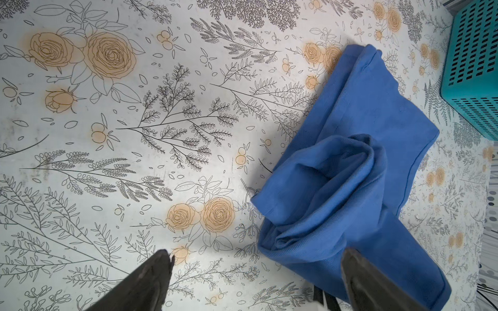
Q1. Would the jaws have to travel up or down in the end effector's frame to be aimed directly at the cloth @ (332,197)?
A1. Go down.

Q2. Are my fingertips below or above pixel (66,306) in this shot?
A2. The fingertips appear above pixel (66,306) in the shot.

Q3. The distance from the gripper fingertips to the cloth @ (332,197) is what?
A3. About 0.113 m from the cloth.

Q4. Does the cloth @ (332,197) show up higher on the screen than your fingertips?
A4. Yes.

